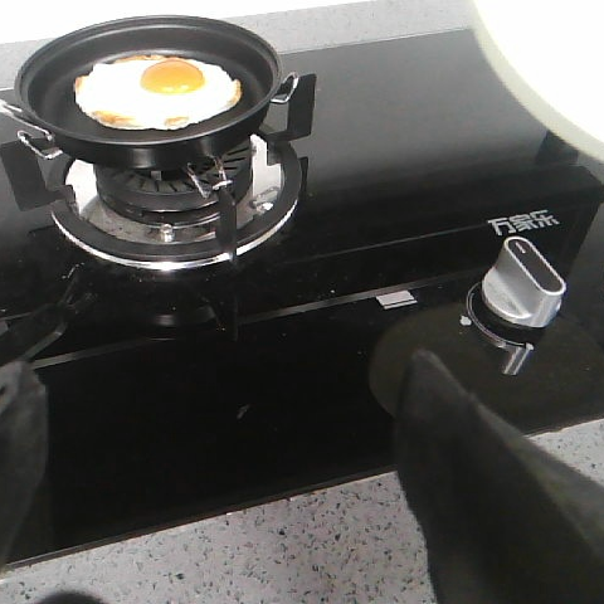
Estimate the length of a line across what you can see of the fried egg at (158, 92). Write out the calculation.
Actual span ≈ 10.7 cm
Edges: (74, 92), (240, 92)
Span in pixels = 240 - 74 = 166 px
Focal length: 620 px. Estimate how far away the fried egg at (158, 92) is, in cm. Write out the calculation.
Distance = focal length × actual span / span in pixels = 620 × 10.7 / 166 = 40.0 cm
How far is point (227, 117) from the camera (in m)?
0.387
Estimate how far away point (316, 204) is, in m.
0.427
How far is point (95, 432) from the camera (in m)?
0.308
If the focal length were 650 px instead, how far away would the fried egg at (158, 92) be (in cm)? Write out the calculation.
Distance = focal length × actual span / span in pixels = 650 × 10.7 / 166 = 41.9 cm
